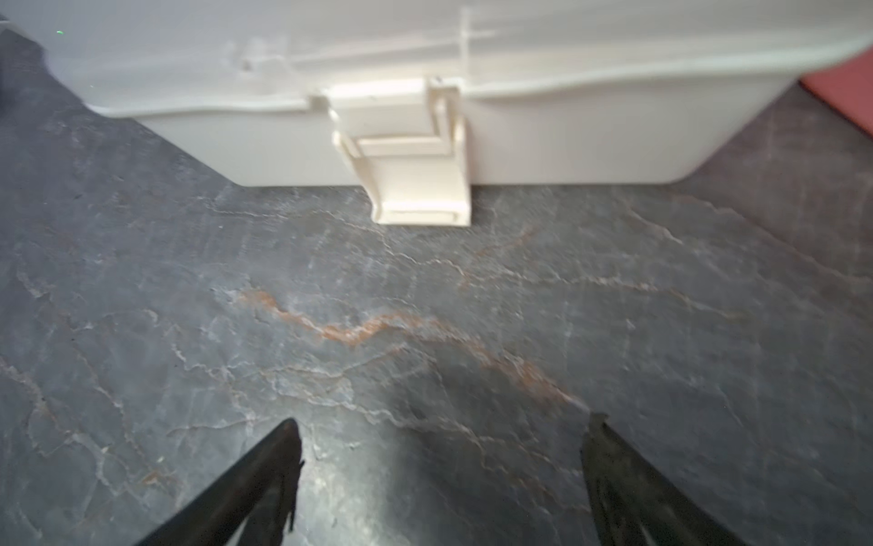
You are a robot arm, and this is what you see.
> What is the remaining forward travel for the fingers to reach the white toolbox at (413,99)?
31 mm
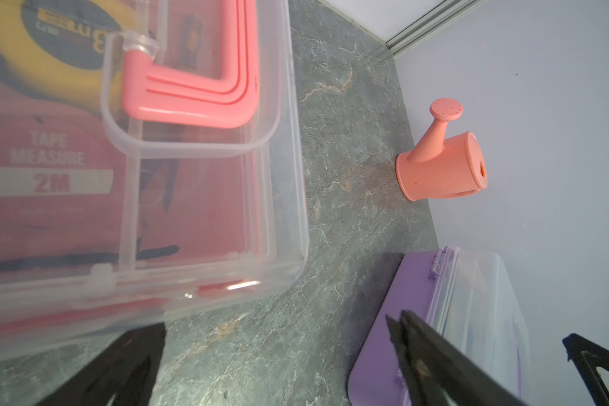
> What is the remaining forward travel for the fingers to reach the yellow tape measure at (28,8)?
105 mm
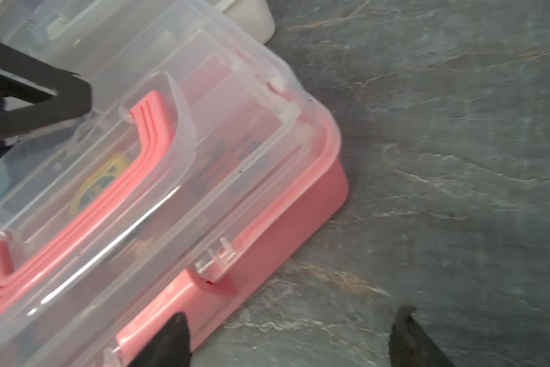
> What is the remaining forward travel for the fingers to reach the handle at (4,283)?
46 mm
